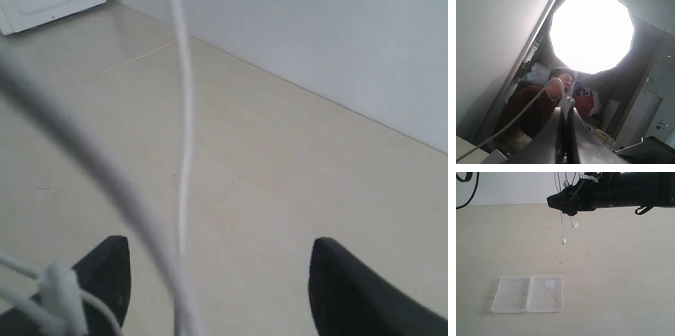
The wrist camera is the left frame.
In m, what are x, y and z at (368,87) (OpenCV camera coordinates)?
(0.201, -0.112, 0.535)

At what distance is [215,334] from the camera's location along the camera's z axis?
0.359 metres

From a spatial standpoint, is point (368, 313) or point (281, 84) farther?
point (281, 84)

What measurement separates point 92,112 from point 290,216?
0.410m

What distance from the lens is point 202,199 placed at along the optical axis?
48.7 centimetres

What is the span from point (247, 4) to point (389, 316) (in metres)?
0.660

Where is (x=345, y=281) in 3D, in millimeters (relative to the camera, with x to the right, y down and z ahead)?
(29, 27, 93)

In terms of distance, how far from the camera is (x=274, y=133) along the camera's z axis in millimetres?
567

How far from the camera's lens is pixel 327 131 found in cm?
55.5

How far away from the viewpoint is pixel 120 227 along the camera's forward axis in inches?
18.44

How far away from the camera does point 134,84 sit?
0.728 meters

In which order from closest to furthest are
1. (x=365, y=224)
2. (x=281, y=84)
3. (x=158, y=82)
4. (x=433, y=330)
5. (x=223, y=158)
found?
(x=433, y=330), (x=365, y=224), (x=223, y=158), (x=281, y=84), (x=158, y=82)

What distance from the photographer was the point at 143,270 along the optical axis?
16.47 inches

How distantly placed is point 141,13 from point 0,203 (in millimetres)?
668

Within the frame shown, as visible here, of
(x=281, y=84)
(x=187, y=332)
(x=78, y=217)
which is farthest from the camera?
(x=281, y=84)

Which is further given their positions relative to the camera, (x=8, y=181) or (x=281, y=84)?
(x=281, y=84)

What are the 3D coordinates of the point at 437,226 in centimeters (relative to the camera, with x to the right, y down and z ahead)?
(22.7, 6.2, 41.6)

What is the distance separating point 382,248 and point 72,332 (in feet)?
1.259

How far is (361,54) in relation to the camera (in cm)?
51.7

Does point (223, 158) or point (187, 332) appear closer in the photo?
point (187, 332)

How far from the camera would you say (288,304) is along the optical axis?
0.372 metres

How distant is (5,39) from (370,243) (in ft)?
3.176

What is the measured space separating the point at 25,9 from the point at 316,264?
43.97 inches
